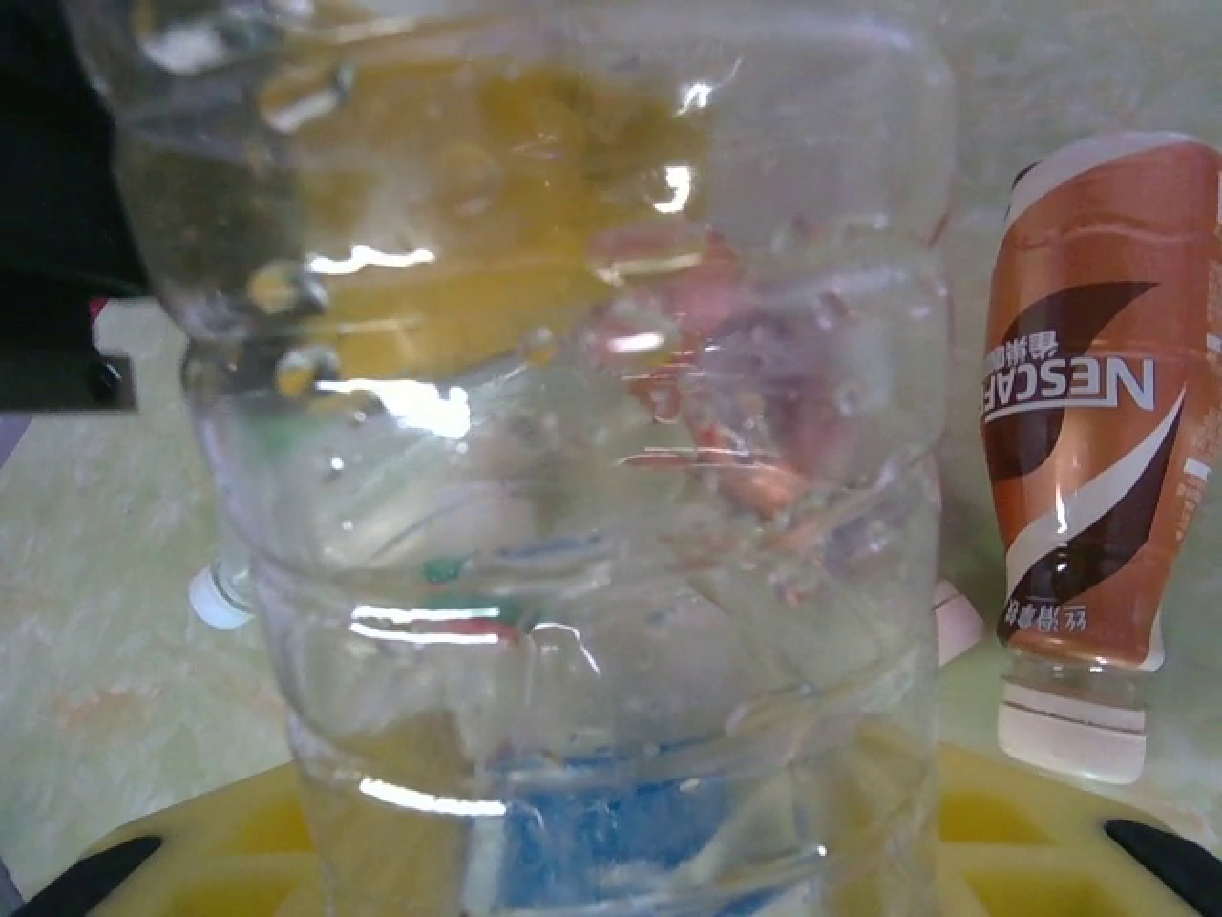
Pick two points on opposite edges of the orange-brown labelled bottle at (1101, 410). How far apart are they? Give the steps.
True span: about 16.2 cm
Edges: (1101, 138), (1101, 780)
Span in the image = 780 - 138 = 642 px
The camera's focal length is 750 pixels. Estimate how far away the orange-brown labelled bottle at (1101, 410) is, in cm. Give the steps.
Distance from the camera = focal length * true span / span in the image = 750 * 16.2 / 642 = 18.9 cm
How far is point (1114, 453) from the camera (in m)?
0.177
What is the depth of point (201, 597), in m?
0.321
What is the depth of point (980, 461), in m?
0.240
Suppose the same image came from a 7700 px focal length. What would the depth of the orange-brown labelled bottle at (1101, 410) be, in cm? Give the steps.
Distance from the camera = focal length * true span / span in the image = 7700 * 16.2 / 642 = 194.3 cm
